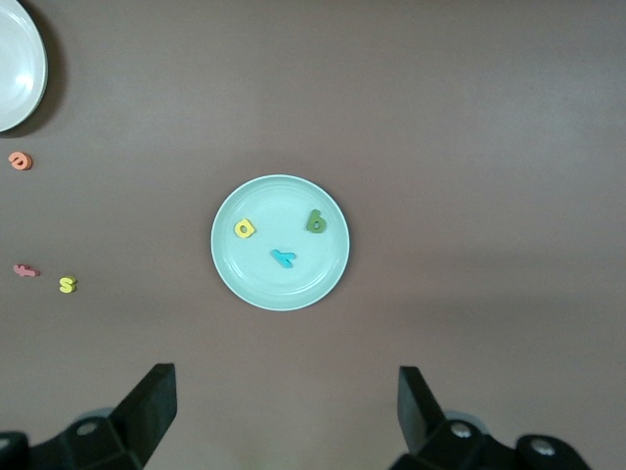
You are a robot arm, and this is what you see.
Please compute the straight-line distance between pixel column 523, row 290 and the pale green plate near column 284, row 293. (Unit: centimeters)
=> 36.0 cm
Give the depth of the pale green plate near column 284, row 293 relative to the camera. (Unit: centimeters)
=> 57.1 cm
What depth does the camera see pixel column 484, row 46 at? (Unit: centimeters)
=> 50.6 cm
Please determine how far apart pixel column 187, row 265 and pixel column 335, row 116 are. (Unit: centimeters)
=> 31.2 cm
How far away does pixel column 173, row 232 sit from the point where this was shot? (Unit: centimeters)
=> 56.8 cm
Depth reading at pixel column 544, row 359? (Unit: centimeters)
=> 58.4 cm
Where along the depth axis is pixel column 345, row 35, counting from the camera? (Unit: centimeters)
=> 50.9 cm
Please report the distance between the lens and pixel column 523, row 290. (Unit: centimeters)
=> 56.5 cm
